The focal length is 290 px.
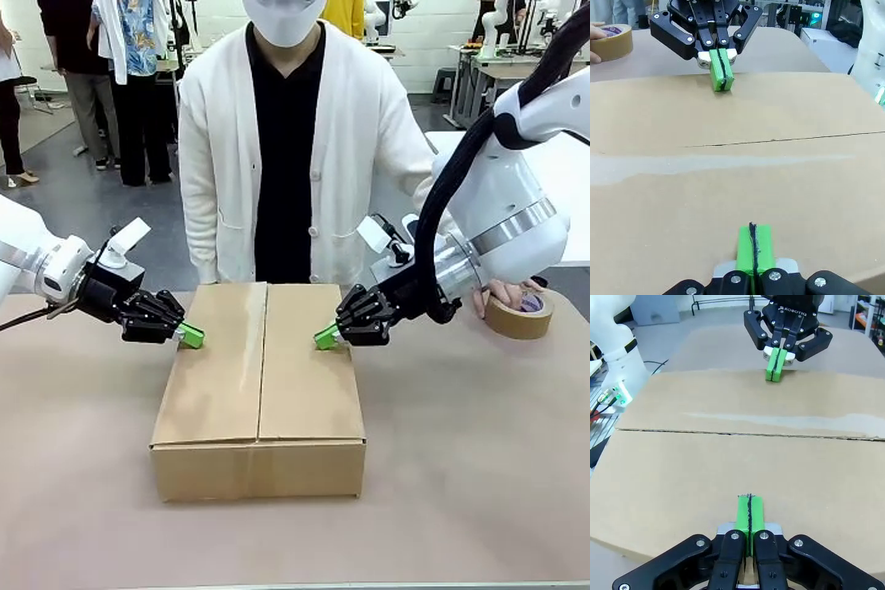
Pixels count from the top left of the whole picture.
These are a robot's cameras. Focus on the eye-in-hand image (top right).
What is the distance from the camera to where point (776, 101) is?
28.0 cm

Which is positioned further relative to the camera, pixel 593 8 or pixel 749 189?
pixel 593 8

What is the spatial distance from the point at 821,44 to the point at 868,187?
1944 mm

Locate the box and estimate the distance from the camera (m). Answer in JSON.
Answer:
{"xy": [712, 165], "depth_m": 0.207}

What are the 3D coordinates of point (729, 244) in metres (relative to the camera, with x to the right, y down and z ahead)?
(-0.005, 0.056, 0.161)

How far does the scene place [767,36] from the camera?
70.9 centimetres

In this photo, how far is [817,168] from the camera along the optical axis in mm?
215

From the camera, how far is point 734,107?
0.27 metres

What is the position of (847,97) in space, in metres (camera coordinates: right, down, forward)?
(0.122, -0.056, 0.303)

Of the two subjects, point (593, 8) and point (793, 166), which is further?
point (593, 8)

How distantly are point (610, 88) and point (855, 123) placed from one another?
251 millimetres

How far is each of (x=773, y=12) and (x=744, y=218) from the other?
2318mm

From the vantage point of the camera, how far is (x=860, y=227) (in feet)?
0.58

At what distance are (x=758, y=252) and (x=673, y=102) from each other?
0.19 meters

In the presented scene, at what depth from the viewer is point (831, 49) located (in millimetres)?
1939

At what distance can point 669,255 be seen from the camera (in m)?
0.15

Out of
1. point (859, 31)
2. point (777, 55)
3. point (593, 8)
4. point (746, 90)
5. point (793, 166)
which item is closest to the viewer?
point (793, 166)

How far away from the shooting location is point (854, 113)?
280 millimetres
